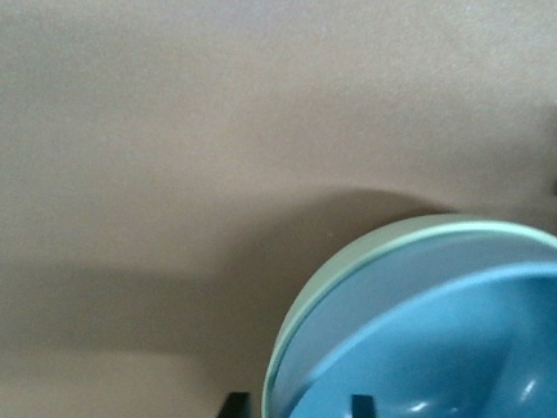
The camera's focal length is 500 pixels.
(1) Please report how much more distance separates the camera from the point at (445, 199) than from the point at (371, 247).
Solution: 3.2 cm
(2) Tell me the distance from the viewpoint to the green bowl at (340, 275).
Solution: 16.2 cm
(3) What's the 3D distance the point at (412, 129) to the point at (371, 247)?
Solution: 5.3 cm
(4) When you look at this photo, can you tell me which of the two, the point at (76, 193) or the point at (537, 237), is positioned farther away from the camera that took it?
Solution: the point at (76, 193)
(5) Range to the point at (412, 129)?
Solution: 19.1 cm
